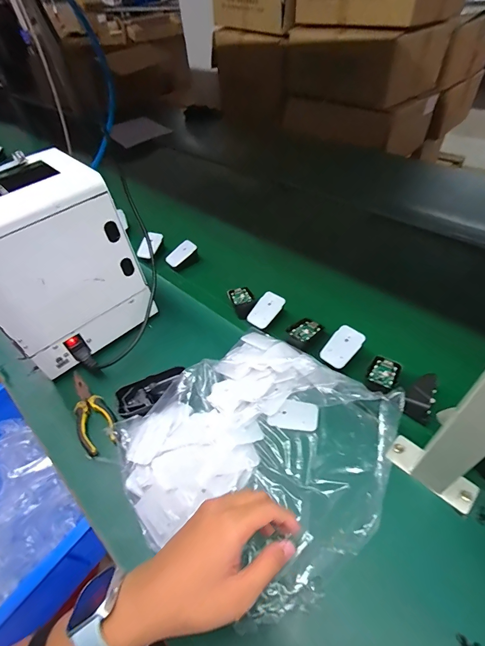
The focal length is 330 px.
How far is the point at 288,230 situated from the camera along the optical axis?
5.563 ft

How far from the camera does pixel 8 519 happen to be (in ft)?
1.89

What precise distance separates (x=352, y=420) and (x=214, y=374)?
8.17 inches

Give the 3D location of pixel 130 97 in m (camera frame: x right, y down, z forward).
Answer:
(-0.528, -1.064, 1.581)

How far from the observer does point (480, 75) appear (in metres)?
1.63

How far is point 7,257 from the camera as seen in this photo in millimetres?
416

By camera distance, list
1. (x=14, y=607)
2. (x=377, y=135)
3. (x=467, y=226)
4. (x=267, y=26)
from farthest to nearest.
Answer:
(x=267, y=26), (x=377, y=135), (x=467, y=226), (x=14, y=607)

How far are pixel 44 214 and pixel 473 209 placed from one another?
3.537ft

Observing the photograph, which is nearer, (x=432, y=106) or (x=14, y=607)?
(x=14, y=607)

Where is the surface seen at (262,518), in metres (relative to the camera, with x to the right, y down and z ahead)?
(0.017, 0.171, 0.293)

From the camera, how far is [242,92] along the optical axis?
1.63 m

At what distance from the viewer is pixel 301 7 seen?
1313 millimetres

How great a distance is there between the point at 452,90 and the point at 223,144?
105.4 centimetres

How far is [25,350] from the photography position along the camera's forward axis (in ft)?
1.61

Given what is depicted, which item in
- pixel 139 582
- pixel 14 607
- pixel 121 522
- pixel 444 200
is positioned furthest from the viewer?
pixel 444 200

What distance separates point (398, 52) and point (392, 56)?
20 millimetres

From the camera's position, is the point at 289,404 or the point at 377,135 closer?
the point at 289,404

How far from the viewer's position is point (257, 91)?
1.58 m

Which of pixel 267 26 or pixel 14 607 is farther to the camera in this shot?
pixel 267 26

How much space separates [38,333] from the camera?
0.49 metres

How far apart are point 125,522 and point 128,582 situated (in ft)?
0.44

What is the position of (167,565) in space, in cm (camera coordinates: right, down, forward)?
(-6.2, 20.0, 27.5)

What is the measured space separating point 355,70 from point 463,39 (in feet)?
1.65
